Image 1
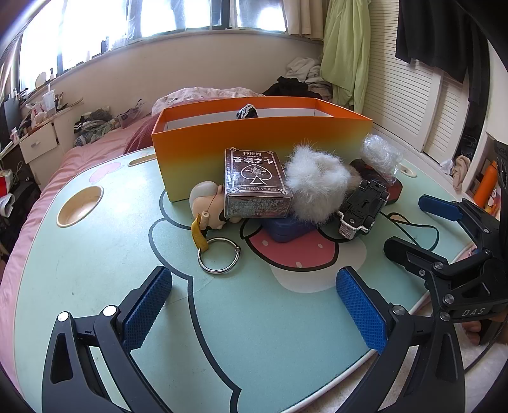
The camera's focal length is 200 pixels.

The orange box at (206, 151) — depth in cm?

14.5 centimetres, roughly.

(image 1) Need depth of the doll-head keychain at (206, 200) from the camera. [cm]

Roughly 12.6 centimetres from the viewpoint.

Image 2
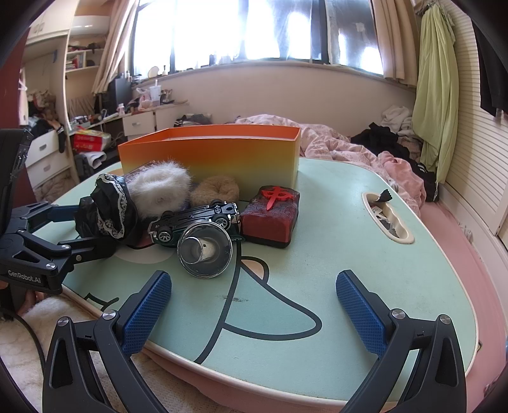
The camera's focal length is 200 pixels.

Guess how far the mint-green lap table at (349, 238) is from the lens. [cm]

Around 15.6 centimetres.

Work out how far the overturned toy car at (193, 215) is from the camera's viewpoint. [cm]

Approximately 14.1 centimetres.

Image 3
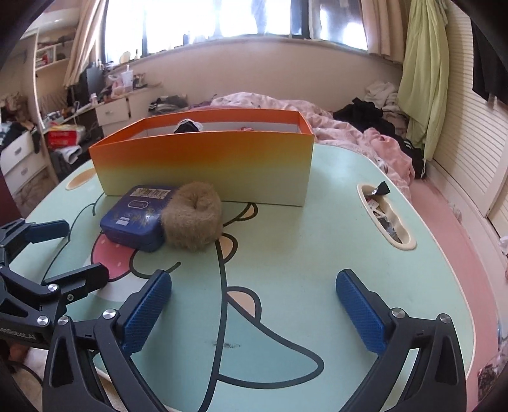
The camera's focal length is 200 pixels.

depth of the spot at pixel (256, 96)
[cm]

That's 68.1 centimetres.

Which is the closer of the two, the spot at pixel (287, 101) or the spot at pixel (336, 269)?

The spot at pixel (336, 269), I think.

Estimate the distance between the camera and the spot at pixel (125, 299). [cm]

Around 10.3 centimetres.

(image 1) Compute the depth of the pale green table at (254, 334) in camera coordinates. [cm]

9.0 centimetres from the camera.

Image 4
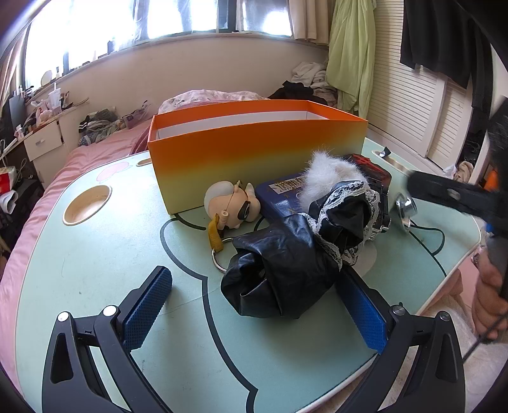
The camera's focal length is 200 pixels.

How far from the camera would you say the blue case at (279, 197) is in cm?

Depth: 14.6 centimetres.

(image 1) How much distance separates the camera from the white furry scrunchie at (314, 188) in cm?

Looks like 10.9 centimetres.

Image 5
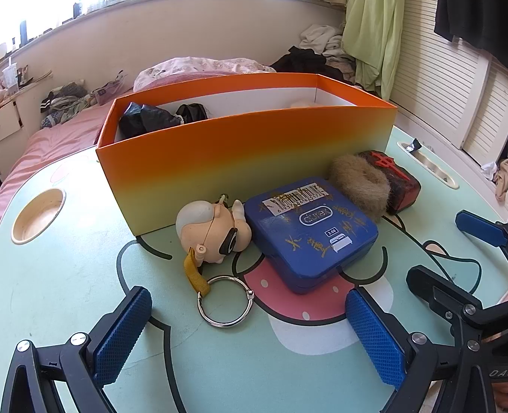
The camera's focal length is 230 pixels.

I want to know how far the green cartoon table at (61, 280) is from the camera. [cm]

The camera is 10.7 centimetres from the green cartoon table at (61, 280).

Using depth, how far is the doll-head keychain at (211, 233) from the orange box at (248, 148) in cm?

Close to 5.4 centimetres.

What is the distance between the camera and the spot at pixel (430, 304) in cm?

The camera is 9.2 centimetres from the spot at pixel (430, 304).

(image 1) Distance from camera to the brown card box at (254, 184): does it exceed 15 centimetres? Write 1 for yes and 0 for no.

0

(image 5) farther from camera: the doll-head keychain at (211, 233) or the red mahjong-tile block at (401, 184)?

That's the red mahjong-tile block.

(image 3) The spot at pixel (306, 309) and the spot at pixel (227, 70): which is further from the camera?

The spot at pixel (227, 70) lies farther out.

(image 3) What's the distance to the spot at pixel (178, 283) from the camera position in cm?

I'd estimate 11.7 centimetres.

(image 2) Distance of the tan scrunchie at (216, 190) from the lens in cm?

Depth: 17.0 centimetres.

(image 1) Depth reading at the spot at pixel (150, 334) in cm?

Estimated at 8.4 centimetres.

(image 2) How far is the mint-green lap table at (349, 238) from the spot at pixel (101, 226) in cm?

Close to 21.0 centimetres.

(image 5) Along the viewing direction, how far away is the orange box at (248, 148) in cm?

It's 13.2 centimetres away.

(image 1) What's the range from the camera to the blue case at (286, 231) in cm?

Somewhere near 12.9 centimetres.

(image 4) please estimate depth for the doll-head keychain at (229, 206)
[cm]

Looks like 12.9 centimetres.

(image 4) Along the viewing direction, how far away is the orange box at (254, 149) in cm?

That's 15.4 centimetres.

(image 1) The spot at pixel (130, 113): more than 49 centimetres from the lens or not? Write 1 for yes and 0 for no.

1

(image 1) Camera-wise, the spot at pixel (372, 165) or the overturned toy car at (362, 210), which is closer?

The closer one is the overturned toy car at (362, 210).

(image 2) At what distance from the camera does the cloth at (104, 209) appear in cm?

Around 12.3 centimetres.

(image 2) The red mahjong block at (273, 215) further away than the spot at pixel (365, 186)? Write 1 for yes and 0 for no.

0

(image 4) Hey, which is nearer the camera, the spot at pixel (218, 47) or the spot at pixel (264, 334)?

The spot at pixel (264, 334) is closest.

